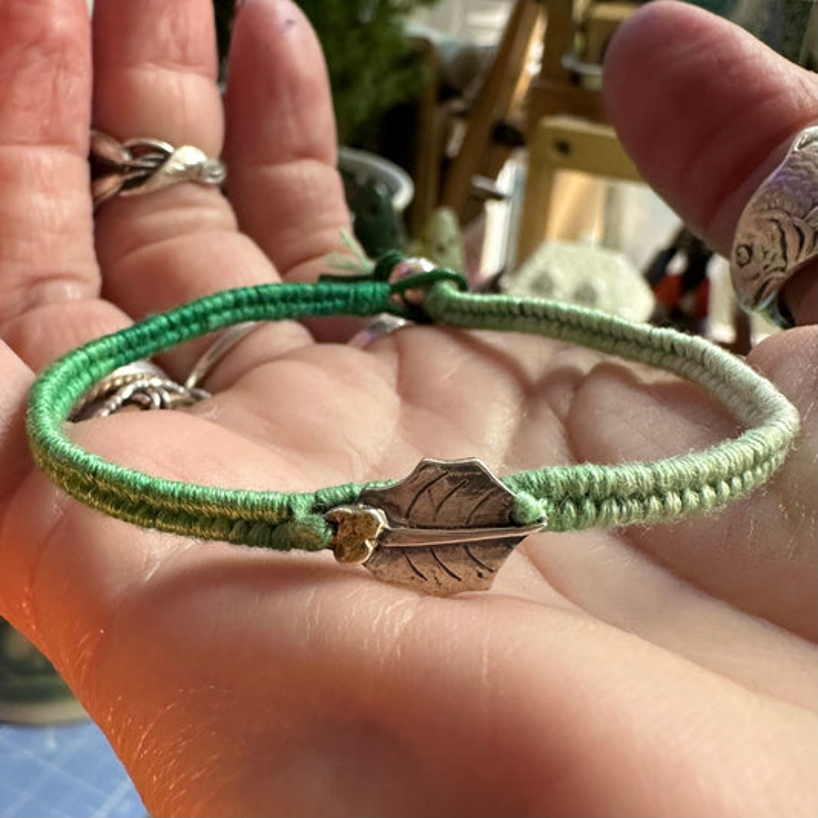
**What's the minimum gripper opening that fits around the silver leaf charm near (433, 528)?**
0.012 m

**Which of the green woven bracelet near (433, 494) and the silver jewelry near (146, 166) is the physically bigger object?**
The green woven bracelet

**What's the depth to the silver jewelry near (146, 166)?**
0.181 m

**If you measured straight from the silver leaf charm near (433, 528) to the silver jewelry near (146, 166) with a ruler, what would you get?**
0.083 m

